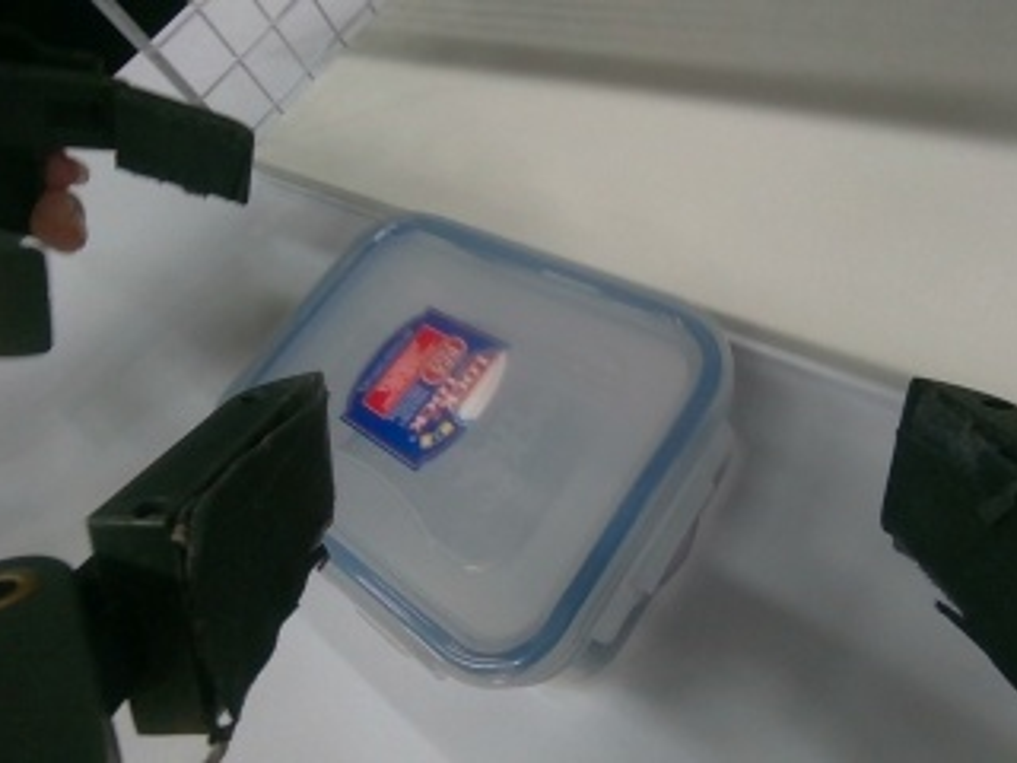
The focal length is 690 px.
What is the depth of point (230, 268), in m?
0.314
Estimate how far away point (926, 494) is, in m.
0.086
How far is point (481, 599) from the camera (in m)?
0.136
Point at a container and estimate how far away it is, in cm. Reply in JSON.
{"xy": [529, 379], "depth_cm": 15.8}
